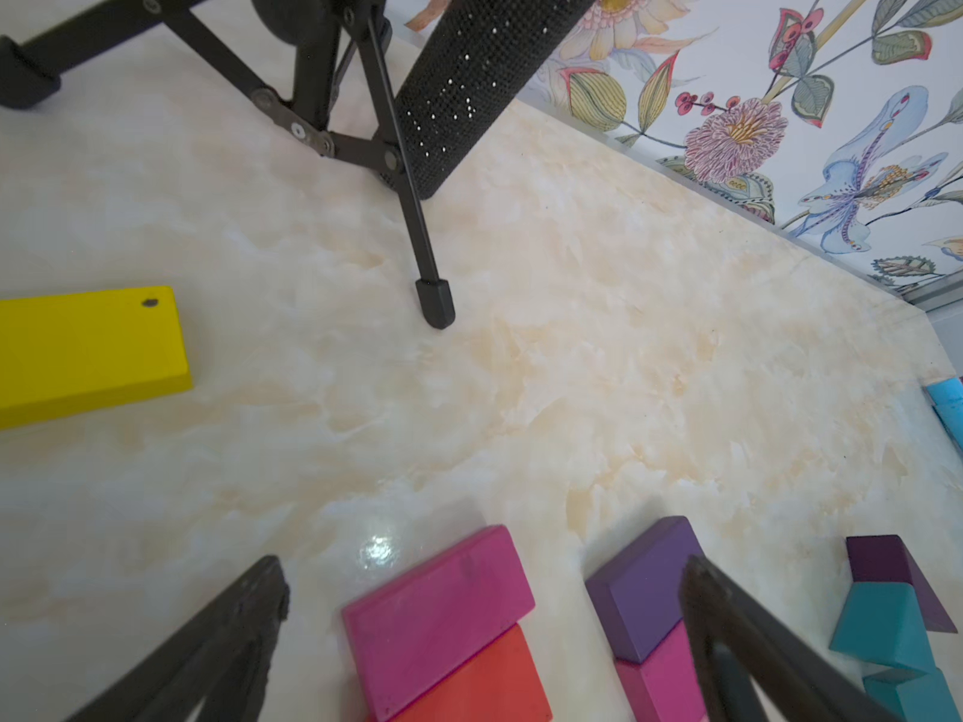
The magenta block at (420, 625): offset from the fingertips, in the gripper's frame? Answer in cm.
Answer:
left: 2.0, then down: 4.2, then forward: 1.5
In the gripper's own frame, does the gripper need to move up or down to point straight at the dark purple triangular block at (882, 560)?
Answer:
down
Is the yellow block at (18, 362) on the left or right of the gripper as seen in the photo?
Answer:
left
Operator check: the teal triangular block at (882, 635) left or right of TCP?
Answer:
right
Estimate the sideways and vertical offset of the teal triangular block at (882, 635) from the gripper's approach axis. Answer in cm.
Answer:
right: 21.4, then down: 13.8
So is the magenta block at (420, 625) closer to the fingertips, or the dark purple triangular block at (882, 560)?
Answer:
magenta block
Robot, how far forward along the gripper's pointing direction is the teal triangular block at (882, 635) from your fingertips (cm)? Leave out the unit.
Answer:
6.7
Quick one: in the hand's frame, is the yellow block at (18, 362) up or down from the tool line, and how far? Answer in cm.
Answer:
up: 3.8
